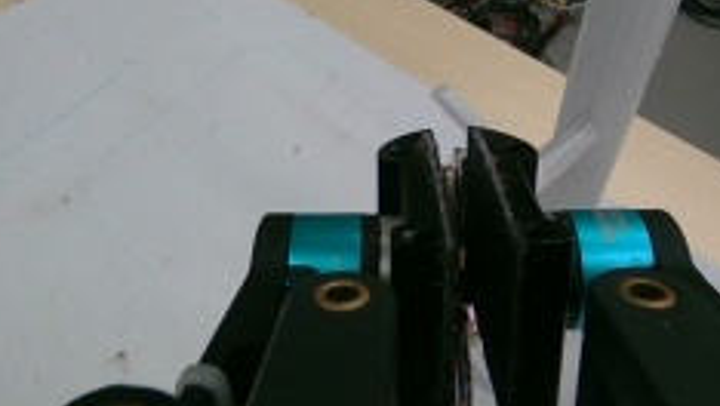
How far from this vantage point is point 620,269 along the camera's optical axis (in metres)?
0.07

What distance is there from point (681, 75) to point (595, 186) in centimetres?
126.0

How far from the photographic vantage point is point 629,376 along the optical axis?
0.06 m

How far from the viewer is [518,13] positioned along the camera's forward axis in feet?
4.49

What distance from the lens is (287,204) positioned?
0.40m

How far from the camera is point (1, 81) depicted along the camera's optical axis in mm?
479

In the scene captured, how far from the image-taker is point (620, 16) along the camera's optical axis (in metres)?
0.15

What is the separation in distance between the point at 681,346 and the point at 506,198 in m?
0.03

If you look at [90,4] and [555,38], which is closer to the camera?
[90,4]

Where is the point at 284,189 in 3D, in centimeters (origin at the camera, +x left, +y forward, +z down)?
(4.5, 40.9, -0.9)

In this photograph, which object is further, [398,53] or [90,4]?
[90,4]

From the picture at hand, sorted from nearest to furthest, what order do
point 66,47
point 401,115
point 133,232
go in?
point 133,232 < point 401,115 < point 66,47

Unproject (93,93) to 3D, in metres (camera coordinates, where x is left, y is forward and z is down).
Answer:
(0.185, 0.466, -0.076)

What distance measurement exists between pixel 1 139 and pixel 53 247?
0.10 m

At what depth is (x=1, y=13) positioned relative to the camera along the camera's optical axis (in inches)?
20.50

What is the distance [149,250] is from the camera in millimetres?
394

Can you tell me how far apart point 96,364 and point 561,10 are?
50.01 inches

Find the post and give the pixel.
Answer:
(635, 10)
